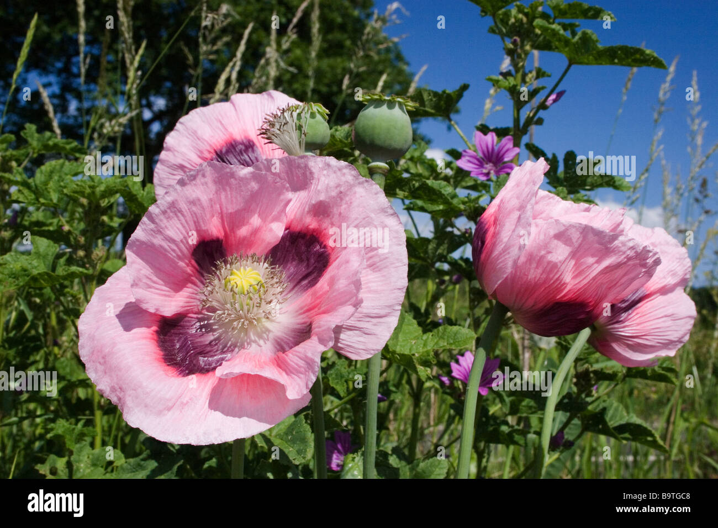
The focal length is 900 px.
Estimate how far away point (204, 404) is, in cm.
29.3
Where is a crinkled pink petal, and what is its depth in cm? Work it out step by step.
Pixel: (160, 385)
Edges: (78, 325), (261, 430)
Size in the image = √((261 − 78)² + (430 − 325)²) = 211 px
True size ≈ 7.0 cm
Distance from the camera = focal length × true size ÷ size in the image = 900 × 7.0 ÷ 211 = 29.9 cm
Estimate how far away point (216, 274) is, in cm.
33.3
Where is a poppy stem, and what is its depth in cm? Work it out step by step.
Pixel: (374, 360)
Edges: (370, 476), (378, 162)
Size in the image = √((378 − 370)² + (476 − 162)²) = 314 px
True size ≈ 11.3 cm
Distance from the camera = focal length × true size ÷ size in the image = 900 × 11.3 ÷ 314 = 32.4 cm
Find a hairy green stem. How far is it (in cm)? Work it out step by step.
Pixel: (474, 389)
Edges: (457, 478), (496, 302)
Size in the image = √((496 − 457)² + (478 − 302)²) = 180 px
True size ≈ 6.4 cm
Distance from the camera = focal length × true size ÷ size in the image = 900 × 6.4 ÷ 180 = 32.0 cm
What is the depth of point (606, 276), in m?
0.32
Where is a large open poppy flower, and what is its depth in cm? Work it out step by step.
Pixel: (243, 296)
Edges: (105, 394), (383, 196)
Size in the image = √((383 − 105)² + (394 − 196)²) = 341 px
True size ≈ 11.7 cm
Distance from the camera = focal length × true size ÷ size in the image = 900 × 11.7 ÷ 341 = 30.9 cm
